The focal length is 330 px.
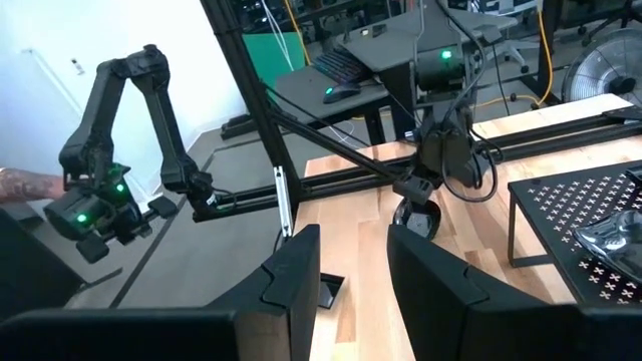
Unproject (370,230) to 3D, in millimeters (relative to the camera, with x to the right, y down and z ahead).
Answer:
(84, 97, 634)

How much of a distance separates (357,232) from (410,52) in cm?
64.9

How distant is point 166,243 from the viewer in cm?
227.2

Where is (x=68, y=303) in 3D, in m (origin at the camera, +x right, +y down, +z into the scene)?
(-1.638, 0.778, 2.034)

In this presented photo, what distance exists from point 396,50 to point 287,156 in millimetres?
599

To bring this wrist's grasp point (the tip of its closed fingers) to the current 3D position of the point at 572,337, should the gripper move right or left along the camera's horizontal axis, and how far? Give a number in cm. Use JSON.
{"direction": "right", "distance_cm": 1.7}

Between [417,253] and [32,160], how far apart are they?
350.5cm

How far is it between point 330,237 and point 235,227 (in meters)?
1.667

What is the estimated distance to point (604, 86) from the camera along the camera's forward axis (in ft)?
5.720

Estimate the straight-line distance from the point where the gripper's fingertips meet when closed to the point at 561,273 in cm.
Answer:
29.6

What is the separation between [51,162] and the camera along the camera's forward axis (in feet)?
8.741

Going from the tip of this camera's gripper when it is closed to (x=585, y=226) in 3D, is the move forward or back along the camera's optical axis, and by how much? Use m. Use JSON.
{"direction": "forward", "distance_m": 0.222}

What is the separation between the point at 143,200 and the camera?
2.916 metres

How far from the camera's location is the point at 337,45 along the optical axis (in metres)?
1.518

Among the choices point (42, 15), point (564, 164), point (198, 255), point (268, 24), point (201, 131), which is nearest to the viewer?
point (564, 164)

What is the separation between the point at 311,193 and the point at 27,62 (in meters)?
2.676

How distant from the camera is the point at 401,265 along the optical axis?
8.9 cm

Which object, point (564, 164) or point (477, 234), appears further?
point (564, 164)

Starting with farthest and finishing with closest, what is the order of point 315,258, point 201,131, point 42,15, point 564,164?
1. point 201,131
2. point 42,15
3. point 564,164
4. point 315,258

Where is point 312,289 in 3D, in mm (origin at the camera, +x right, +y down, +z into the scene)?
(-4, 29, 86)

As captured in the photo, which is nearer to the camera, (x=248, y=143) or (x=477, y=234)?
(x=477, y=234)

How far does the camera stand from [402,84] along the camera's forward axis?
101.4 cm

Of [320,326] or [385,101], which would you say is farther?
[385,101]

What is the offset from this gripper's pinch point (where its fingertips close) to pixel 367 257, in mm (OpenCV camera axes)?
(61, 118, 471)

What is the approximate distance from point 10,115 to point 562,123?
11.019ft

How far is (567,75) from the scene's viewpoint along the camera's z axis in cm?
178.8

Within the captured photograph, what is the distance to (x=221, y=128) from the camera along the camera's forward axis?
3.614 m
